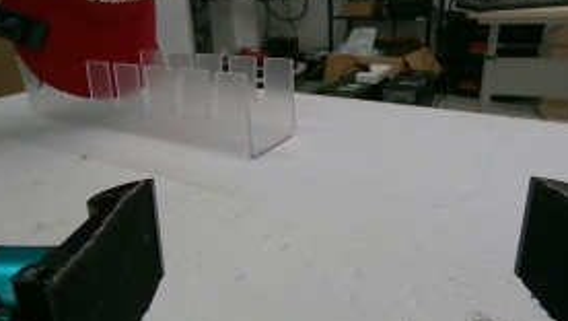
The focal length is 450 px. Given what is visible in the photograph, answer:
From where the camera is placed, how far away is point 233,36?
3.12m

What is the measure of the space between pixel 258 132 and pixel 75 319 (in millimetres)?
325

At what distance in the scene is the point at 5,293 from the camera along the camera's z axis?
6.8cm

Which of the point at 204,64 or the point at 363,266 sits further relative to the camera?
the point at 204,64

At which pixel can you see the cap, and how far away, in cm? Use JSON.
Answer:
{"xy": [77, 9], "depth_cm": 39.0}

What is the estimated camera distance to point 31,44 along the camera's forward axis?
39.3cm

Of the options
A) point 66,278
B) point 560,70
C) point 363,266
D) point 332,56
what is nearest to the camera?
point 66,278

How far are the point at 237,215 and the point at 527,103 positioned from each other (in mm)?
2610

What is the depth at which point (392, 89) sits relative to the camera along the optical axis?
5.930ft

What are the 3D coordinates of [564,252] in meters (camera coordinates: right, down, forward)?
(0.055, 0.018, 0.086)

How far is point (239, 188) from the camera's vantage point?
0.995 ft

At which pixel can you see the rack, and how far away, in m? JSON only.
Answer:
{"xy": [196, 93], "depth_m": 0.352}

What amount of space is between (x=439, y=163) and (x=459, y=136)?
0.06m

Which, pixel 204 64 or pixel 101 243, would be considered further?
pixel 204 64

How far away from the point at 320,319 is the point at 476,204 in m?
0.14

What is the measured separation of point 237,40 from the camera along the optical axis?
3.16 m

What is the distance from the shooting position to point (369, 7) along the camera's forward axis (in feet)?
9.97

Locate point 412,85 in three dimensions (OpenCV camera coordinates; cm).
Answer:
(51.2, -29.7, 178.5)

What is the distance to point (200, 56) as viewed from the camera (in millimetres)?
425
